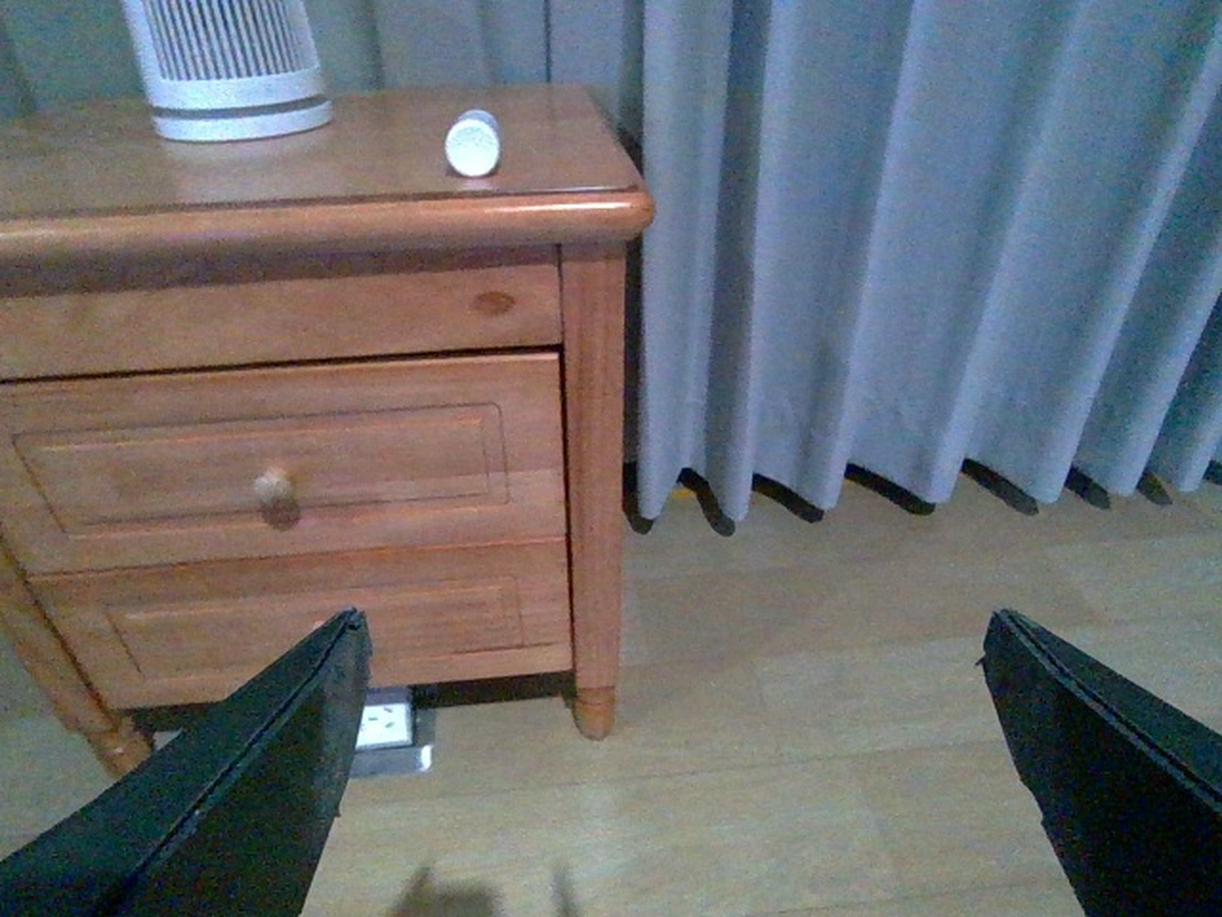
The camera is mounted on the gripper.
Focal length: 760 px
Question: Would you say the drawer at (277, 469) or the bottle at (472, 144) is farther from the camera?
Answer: The drawer is farther.

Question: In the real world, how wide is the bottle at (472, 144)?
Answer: I'd put it at 3.1 centimetres.

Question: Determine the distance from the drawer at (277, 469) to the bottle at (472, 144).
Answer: About 24.6 centimetres.

